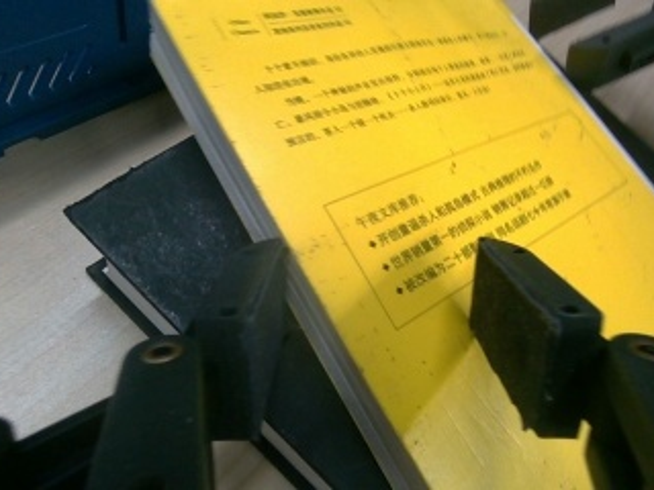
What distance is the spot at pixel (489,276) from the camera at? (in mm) It's 87 mm away.
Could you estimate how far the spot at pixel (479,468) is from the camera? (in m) Somewhere near 0.085 m.
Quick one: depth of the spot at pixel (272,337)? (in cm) 8.2 cm from the camera.
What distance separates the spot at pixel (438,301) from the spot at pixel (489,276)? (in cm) Best guess: 1.4 cm.
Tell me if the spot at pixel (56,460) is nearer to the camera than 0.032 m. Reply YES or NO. NO
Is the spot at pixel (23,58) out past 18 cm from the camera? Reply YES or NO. NO
